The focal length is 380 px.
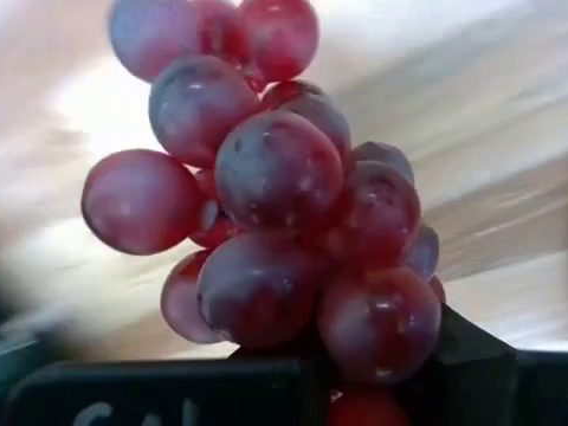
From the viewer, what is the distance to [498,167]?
5.33 inches

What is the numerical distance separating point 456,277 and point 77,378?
0.152 metres

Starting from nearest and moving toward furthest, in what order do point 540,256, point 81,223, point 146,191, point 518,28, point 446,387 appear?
point 446,387 < point 146,191 < point 518,28 < point 540,256 < point 81,223

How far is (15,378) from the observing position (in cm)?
22.5

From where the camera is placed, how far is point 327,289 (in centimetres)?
6.9

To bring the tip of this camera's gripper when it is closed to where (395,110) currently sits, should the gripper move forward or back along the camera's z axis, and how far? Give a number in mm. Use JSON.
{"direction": "forward", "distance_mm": 29}

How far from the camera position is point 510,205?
0.458 ft

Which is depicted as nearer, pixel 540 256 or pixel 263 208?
pixel 263 208

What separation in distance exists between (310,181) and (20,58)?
167 mm

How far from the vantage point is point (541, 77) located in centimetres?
12.1

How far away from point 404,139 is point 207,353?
0.155m

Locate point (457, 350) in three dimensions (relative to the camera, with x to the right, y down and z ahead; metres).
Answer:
(0.027, 0.022, 0.058)

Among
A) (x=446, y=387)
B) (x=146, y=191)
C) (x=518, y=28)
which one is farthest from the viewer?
(x=518, y=28)

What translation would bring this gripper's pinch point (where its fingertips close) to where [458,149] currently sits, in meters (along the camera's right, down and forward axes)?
(0.046, -0.044, 0.029)

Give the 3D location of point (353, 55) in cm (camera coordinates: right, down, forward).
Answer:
(2.5, -5.6, 13.4)

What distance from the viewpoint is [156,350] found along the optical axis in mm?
225

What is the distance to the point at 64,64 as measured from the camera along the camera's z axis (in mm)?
166

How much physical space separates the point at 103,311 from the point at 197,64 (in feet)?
0.619

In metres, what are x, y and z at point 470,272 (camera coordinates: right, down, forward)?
(0.078, 0.025, 0.154)

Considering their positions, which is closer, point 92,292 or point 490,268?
point 490,268

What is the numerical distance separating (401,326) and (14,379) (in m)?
0.248

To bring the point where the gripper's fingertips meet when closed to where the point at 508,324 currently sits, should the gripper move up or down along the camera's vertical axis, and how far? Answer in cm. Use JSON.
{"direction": "down", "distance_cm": 2.9}

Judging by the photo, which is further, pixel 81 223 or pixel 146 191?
pixel 81 223

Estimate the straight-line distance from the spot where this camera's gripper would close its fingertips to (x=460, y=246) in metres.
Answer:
0.069

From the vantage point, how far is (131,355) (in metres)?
0.232

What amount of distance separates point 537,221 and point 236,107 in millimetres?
126

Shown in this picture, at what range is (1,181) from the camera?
0.203 m
